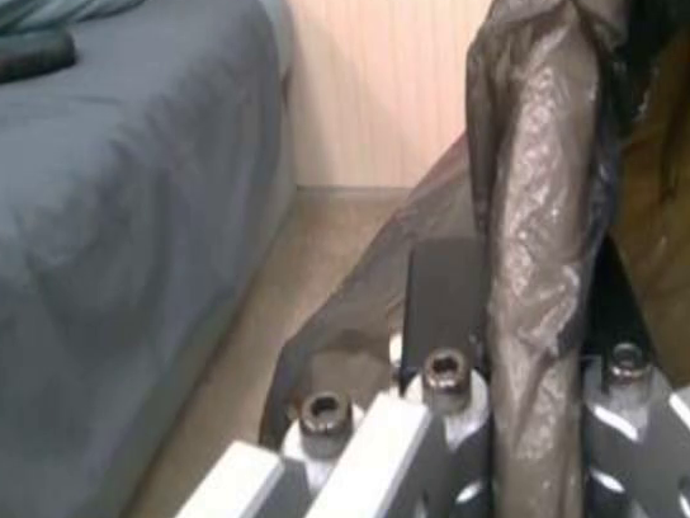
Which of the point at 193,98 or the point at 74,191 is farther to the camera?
the point at 193,98

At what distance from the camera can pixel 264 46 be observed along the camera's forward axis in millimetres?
863

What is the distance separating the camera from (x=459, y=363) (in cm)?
10.4

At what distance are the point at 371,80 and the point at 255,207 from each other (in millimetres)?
276

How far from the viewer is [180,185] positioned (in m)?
0.661

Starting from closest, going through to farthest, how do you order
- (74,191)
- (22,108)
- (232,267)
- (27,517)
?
1. (27,517)
2. (74,191)
3. (22,108)
4. (232,267)

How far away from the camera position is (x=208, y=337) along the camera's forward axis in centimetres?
75.2

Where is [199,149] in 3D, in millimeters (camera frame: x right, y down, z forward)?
(-153, -89, 697)

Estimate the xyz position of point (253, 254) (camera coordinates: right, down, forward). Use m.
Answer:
(-0.123, -0.005, 0.887)

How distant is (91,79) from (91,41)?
11.2cm

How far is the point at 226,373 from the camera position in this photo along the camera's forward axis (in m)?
0.810

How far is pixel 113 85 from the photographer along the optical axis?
0.672 metres

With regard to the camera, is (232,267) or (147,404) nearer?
(147,404)

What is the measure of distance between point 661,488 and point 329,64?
944mm

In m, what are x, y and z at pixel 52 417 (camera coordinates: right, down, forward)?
(-0.212, 0.086, 0.503)

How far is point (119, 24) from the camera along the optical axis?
0.813m

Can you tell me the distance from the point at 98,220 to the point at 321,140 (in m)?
0.535

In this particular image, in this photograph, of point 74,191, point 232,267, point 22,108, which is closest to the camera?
point 74,191

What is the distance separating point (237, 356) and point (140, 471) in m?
0.195

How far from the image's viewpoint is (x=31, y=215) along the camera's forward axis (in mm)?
518

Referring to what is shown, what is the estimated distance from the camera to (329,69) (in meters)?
0.995

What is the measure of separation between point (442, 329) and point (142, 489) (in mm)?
655

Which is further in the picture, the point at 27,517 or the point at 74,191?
the point at 74,191
